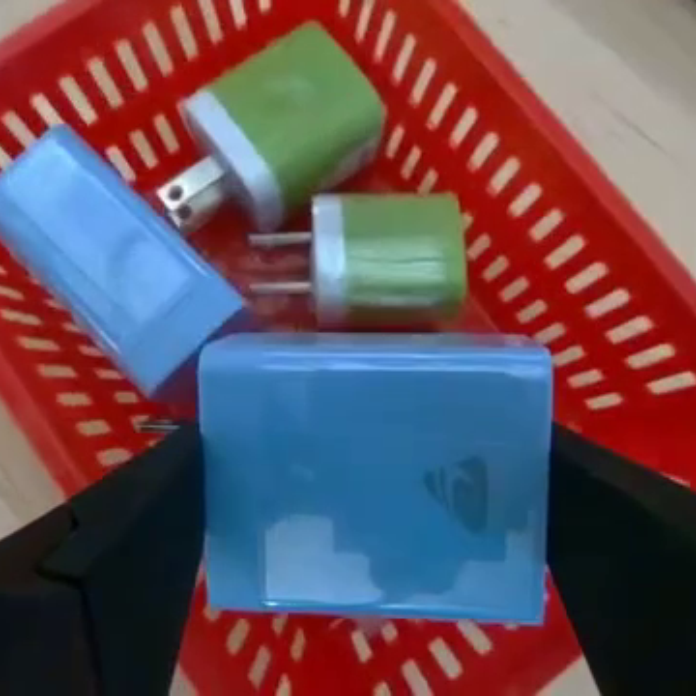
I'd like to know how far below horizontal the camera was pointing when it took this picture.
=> 80 deg
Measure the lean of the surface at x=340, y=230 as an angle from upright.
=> 81 deg
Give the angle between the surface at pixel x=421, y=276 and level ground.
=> 18 deg
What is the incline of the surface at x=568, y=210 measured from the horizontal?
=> 81 deg
